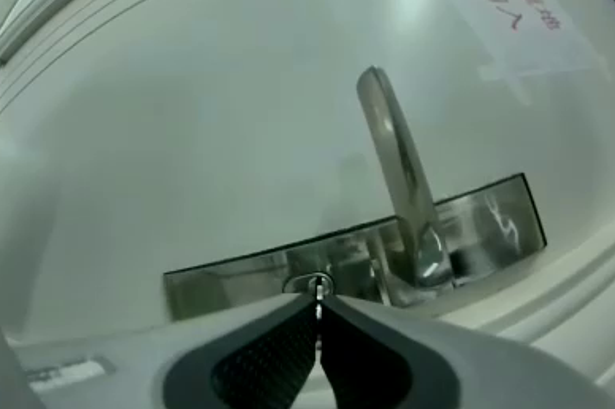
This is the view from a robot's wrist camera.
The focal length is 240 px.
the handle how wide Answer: My estimate is 22 millimetres.
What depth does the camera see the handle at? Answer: 130 millimetres.
